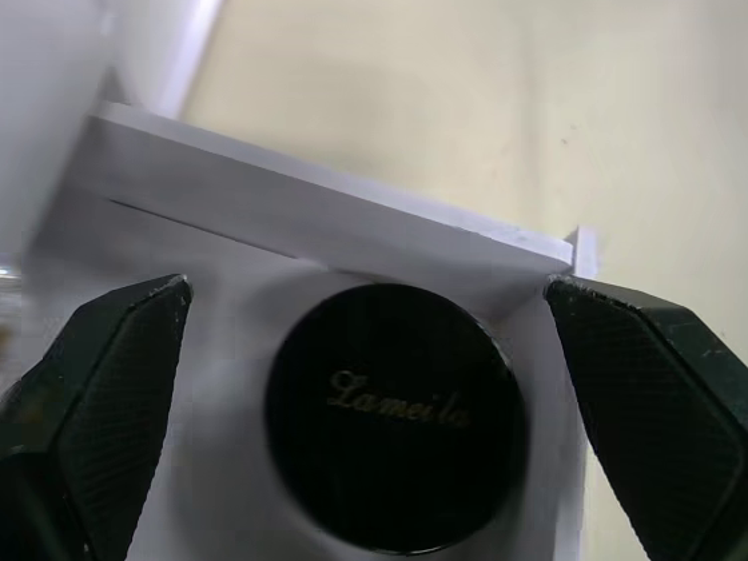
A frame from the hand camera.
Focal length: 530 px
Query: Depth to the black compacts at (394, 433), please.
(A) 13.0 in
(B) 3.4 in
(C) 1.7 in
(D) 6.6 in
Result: (B)
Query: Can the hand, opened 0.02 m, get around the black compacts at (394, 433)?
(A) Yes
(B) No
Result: (B)
